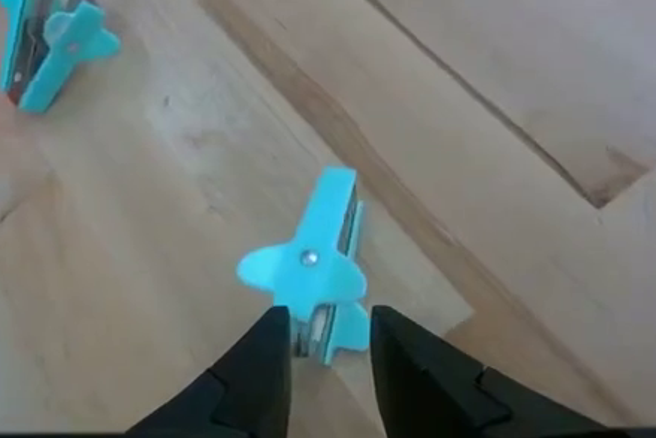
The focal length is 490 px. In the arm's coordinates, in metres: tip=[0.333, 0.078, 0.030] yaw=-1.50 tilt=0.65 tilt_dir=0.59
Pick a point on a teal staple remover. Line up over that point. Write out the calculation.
Teal staple remover: at (317, 277)
Where the gripper would land: (377, 338)
Gap right in the image: about -0.014 m
Gap up in the image: about 0.017 m
Image right, in the arm's axes = (cos(yaw), sin(yaw)) = (cos(-1.50), sin(-1.50)) = (0.071, -0.997)
Image up, in the arm's axes = (-sin(yaw), cos(yaw)) = (0.997, 0.071)
Move = gap right * image right + gap up * image up = -0.014 * (0.071, -0.997) + 0.017 * (0.997, 0.071) = (0.016, 0.015) m
New position = tip + move = (0.333, 0.078) + (0.016, 0.015) = (0.349, 0.093) m
Distance to move = sqrt(0.016^2 + 0.015^2) = 0.022 m
Lined up already (within 0.02 m)? 0.022 >= 0.02, so no
